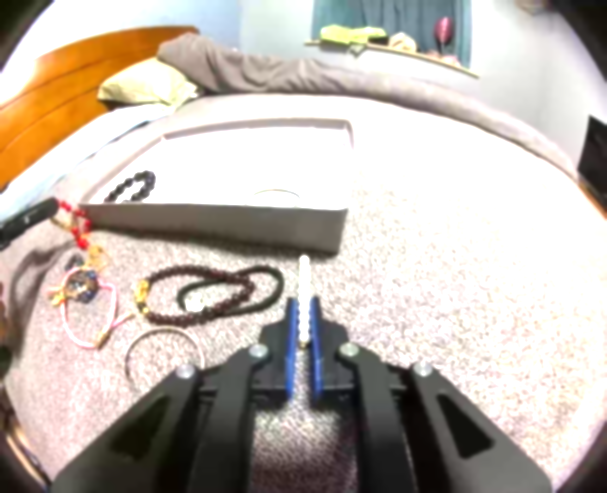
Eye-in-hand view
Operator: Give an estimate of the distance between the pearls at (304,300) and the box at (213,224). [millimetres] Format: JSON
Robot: {"result_mm": 80}
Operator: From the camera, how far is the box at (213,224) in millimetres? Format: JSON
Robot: {"result_mm": 149}
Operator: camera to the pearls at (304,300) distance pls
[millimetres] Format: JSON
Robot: {"result_mm": 118}
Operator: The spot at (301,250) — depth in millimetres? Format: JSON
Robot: {"result_mm": 154}
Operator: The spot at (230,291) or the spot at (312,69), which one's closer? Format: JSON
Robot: {"result": "spot at (230,291)"}
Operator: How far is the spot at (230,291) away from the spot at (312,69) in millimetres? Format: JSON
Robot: {"result_mm": 867}
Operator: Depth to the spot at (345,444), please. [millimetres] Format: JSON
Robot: {"result_mm": 70}
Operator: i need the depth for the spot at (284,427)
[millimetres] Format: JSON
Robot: {"result_mm": 78}
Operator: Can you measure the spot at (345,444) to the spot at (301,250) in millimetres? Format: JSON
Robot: {"result_mm": 117}
